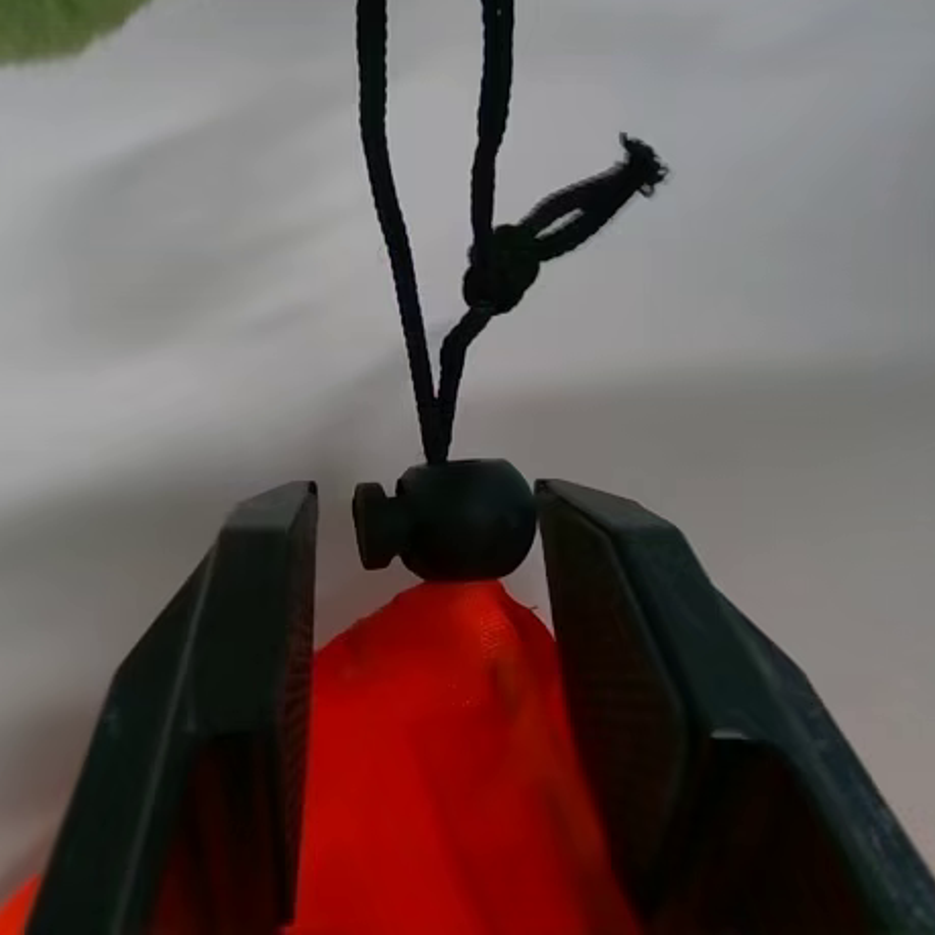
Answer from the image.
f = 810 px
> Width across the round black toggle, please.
0.6 inches
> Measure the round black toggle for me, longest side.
0.9 inches
